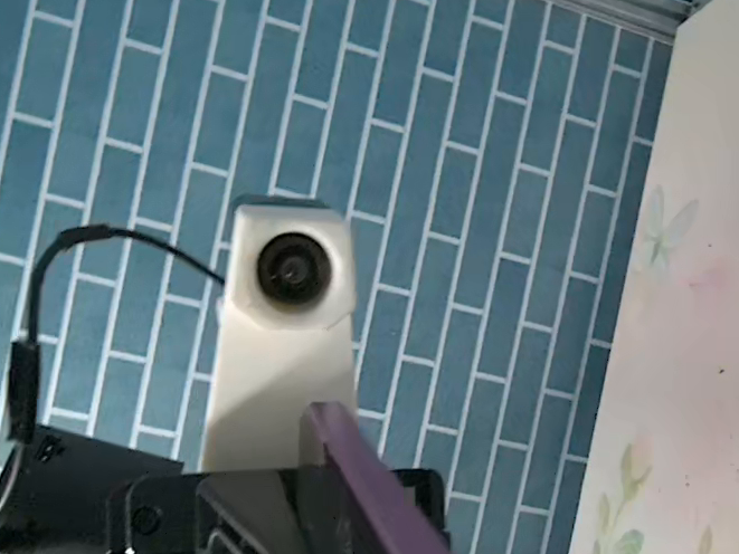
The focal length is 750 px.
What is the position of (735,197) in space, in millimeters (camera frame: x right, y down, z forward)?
(301, -58, 599)

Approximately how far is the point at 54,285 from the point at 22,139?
131 mm

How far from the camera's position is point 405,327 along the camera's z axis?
0.80 m

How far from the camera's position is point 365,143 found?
0.81m

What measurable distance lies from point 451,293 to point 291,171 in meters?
0.20

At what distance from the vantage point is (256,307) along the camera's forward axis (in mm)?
199

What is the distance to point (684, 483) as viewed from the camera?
22.33 inches

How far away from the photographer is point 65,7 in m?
0.79

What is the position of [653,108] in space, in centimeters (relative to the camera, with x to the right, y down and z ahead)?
(32.5, -17.1, 84.8)

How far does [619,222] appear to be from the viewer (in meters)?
0.84

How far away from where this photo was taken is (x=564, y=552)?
0.81m

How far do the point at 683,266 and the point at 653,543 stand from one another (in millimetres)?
230

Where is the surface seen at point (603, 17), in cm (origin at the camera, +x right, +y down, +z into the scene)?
(26.1, -25.8, 84.0)

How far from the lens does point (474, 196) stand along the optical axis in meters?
0.82

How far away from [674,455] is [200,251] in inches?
19.16

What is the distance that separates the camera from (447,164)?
81.9 centimetres
